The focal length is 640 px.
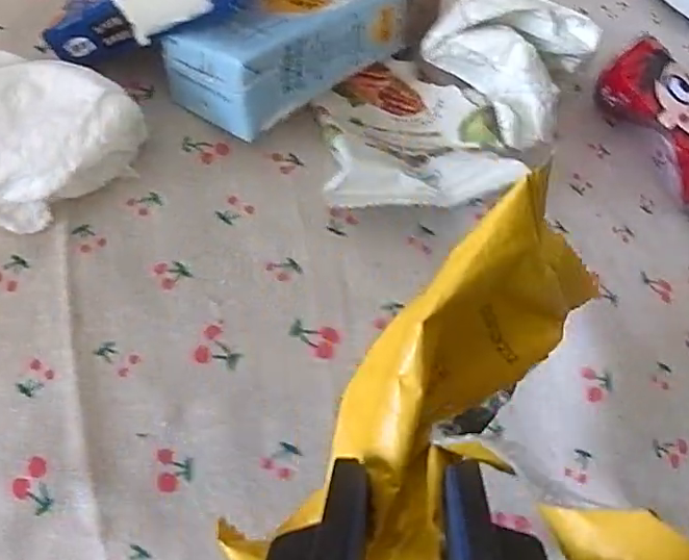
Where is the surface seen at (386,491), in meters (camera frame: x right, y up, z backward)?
(0.007, -0.037, -0.109)

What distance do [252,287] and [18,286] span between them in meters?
0.082

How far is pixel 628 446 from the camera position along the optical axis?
20.8cm

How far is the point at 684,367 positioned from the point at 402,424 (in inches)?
7.02

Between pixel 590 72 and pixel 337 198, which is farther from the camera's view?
pixel 590 72

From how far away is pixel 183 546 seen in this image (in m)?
0.174

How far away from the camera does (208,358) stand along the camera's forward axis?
0.666 feet

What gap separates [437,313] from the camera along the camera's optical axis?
11.7cm

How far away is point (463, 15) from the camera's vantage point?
247mm

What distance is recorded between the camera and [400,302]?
0.757 ft

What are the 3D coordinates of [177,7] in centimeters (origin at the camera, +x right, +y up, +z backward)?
(-5.8, 9.3, -20.0)

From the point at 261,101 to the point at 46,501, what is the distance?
0.493ft

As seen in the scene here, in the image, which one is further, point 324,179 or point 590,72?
point 590,72

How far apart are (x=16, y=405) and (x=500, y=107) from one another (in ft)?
0.658

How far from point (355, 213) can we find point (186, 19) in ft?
0.316

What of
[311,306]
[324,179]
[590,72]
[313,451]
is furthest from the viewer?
[590,72]

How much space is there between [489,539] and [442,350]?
1.57 inches

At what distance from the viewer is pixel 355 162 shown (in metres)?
0.227

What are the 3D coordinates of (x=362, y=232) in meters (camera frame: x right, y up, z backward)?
(0.007, 0.018, -0.240)

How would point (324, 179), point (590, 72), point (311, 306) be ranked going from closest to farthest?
1. point (311, 306)
2. point (324, 179)
3. point (590, 72)

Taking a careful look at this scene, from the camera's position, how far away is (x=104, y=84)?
20.5cm

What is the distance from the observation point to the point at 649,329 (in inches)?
9.40
